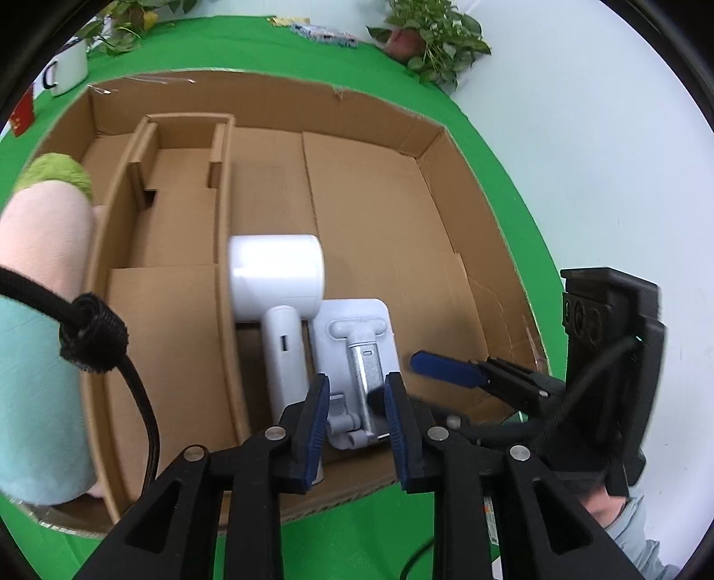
Input: Verify: the point at (183,219) has smaller depth from the camera than the point at (381,212). Answer in JSON.
Output: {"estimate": true}
Input: Could you check which is nearer to the camera, the point at (495,293) or the point at (235,429)? Answer in JSON.
Output: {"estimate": "point at (235,429)"}
Input: whats closer to the camera the point at (504,120) or the point at (221,477)
Answer in JSON.
Output: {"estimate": "point at (221,477)"}
Input: Can you estimate how far the point at (158,129) is from the point at (183,219), in m? Answer in JSON.
Output: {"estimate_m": 0.090}
Input: Has the point at (158,129) got more than 0.3 m of space between it and the camera? Answer in JSON.
Output: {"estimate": false}
